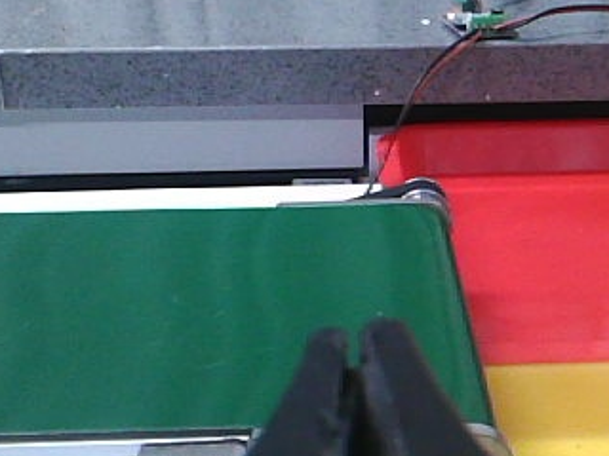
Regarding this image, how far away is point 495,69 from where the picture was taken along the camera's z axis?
22.02 inches

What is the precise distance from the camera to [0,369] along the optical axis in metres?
0.334

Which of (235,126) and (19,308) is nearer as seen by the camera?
(19,308)

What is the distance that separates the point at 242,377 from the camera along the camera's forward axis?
325mm

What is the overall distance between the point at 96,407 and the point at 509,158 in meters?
0.359

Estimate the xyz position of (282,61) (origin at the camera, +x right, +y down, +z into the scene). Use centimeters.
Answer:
(-1.3, -10.1, 56.3)

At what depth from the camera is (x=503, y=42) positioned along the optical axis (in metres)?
0.553

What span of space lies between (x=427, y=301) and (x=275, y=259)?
6.8cm

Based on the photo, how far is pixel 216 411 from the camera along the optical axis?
12.20 inches

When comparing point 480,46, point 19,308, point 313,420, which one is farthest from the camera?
point 480,46

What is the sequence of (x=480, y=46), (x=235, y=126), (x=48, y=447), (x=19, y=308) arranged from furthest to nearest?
(x=235, y=126) → (x=480, y=46) → (x=19, y=308) → (x=48, y=447)

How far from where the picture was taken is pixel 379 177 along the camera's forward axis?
56.4cm

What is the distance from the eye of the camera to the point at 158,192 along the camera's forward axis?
61.5cm

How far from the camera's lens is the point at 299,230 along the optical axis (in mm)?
409

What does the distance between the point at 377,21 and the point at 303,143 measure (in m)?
0.094

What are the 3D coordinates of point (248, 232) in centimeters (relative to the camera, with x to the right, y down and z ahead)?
(-2.4, 0.2, 40.9)

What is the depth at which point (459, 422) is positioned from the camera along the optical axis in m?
0.090

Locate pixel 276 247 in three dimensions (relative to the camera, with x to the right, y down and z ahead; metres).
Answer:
(-0.012, 0.008, 0.398)

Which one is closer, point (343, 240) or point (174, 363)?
point (174, 363)

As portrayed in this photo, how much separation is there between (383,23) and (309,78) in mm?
72

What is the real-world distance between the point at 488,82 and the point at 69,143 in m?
0.269

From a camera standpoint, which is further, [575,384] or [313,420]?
[575,384]

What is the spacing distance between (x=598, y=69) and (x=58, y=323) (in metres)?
0.361
